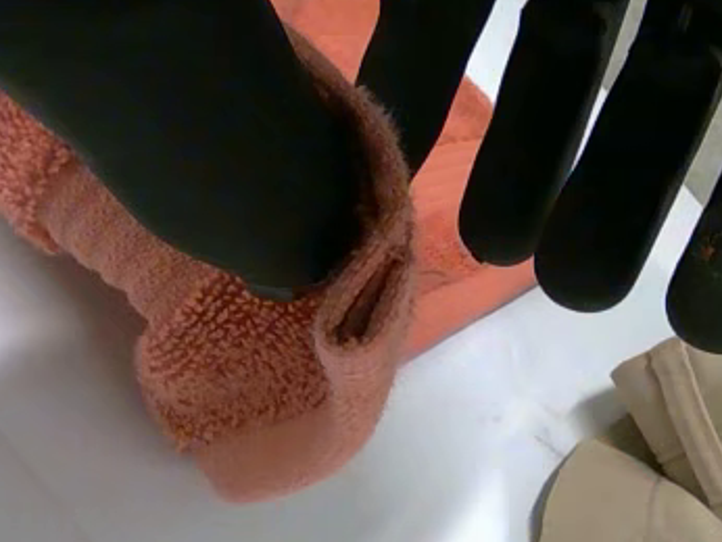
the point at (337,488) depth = 22.0 centimetres.
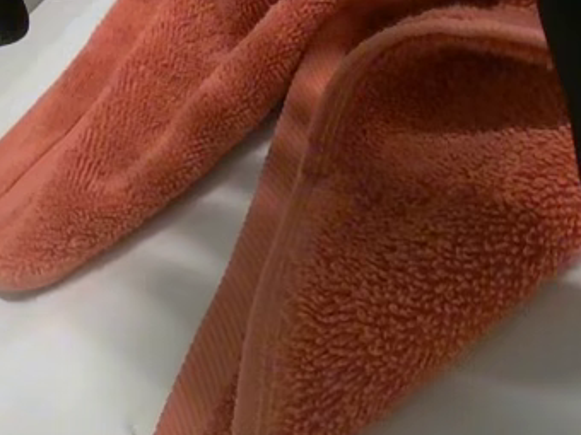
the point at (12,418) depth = 22.4 centimetres.
